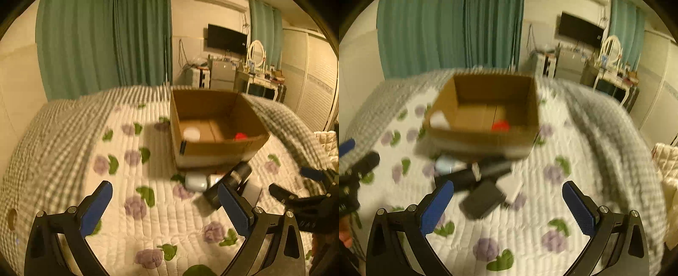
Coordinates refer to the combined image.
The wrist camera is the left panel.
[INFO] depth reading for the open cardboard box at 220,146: 22.3 cm
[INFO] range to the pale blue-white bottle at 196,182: 25.5 cm
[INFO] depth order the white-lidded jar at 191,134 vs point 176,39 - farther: Point 176,39
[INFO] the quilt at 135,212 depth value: 20.8 cm
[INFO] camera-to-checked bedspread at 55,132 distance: 29.4 cm
